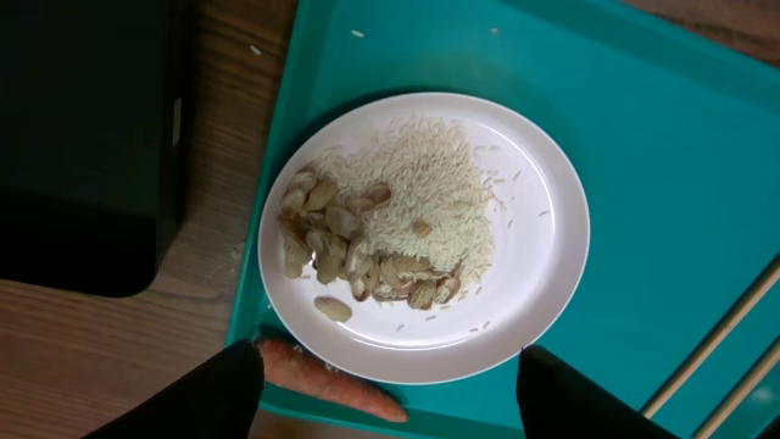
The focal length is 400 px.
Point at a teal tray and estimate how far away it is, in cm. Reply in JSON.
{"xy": [653, 104], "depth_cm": 21.4}
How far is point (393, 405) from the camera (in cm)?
28.9
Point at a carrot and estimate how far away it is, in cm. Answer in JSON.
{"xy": [296, 371], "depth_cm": 25.7}
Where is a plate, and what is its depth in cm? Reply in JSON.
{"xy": [445, 348], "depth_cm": 27.1}
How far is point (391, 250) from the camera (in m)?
0.220
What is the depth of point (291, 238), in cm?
22.0
